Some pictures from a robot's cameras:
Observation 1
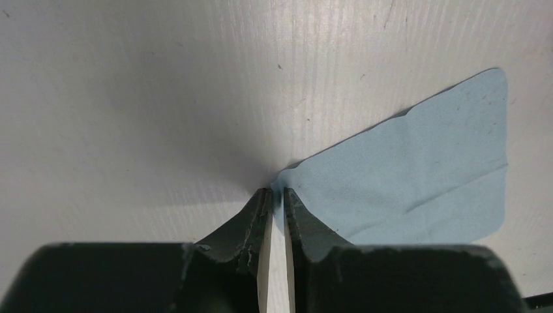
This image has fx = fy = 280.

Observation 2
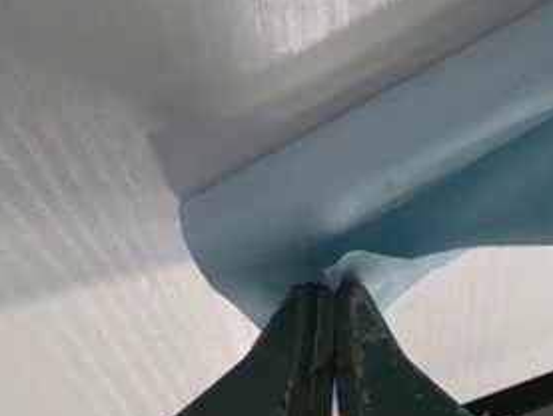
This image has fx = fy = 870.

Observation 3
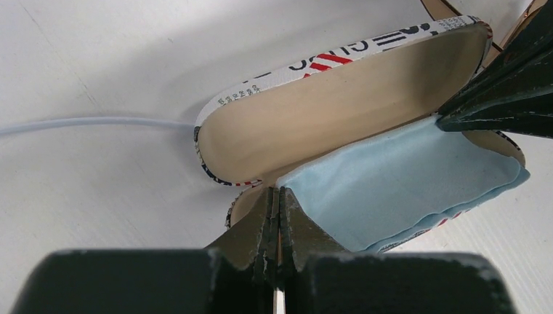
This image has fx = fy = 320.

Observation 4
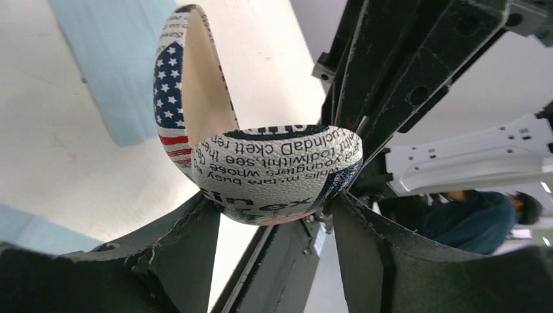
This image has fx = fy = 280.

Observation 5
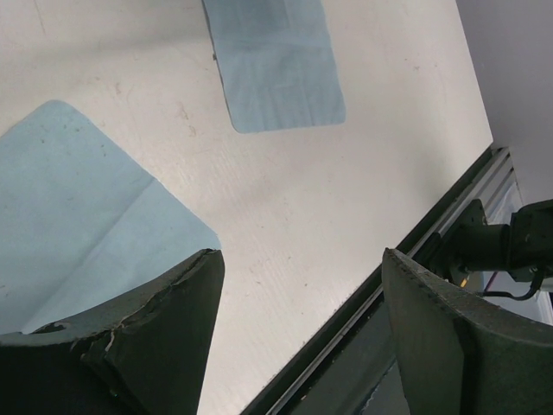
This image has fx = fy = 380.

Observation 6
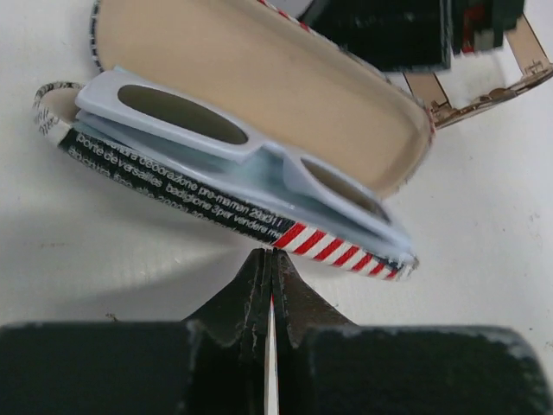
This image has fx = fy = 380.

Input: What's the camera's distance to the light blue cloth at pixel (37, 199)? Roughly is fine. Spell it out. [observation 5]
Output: twenty centimetres
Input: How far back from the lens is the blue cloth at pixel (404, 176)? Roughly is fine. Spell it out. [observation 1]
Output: sixteen centimetres
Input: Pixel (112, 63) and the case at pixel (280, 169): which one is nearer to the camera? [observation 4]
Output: the case at pixel (280, 169)
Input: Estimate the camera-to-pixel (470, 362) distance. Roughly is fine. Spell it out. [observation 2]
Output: twenty-four centimetres
